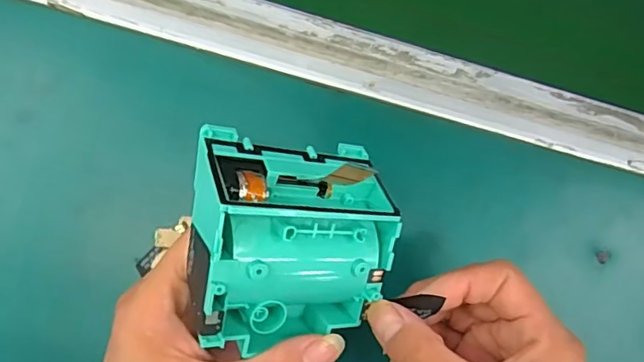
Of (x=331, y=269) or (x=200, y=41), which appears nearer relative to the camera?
(x=331, y=269)

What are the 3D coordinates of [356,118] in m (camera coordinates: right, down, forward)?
(0.023, -0.037, 0.324)

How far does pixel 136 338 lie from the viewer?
0.674ft

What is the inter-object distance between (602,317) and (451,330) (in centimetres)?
13.4

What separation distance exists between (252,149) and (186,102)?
0.432 feet

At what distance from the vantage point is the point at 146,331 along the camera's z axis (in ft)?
0.675

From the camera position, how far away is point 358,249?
20.9cm

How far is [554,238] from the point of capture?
12.52 inches

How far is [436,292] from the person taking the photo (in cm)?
20.8

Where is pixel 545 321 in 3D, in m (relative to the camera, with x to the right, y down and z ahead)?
(0.090, 0.057, 0.197)

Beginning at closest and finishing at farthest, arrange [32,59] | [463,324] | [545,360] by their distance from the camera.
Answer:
[545,360] → [463,324] → [32,59]

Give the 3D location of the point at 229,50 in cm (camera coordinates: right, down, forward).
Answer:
(-5.2, -7.4, 32.1)

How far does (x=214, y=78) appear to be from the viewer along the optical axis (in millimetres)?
322

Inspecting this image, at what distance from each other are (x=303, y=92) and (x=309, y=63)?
0.017 meters

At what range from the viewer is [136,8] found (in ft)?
1.058

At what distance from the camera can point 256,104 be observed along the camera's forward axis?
324 mm

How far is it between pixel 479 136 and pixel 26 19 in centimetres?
26.6

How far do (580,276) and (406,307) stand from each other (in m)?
0.165

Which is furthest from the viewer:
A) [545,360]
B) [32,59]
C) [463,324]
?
[32,59]

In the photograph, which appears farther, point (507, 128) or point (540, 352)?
point (507, 128)

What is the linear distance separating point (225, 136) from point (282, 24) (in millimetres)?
143

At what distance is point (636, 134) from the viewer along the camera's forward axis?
0.317m

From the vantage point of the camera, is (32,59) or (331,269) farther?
(32,59)
